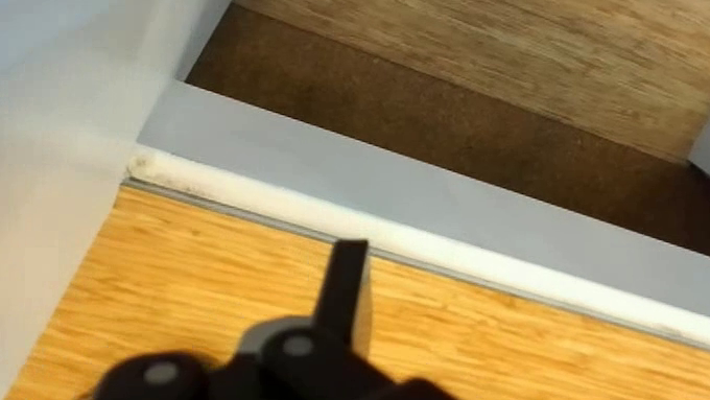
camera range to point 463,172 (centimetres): 118.4
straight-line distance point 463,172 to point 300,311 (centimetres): 79.3
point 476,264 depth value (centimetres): 42.9
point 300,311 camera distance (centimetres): 42.4
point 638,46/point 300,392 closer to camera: point 300,392
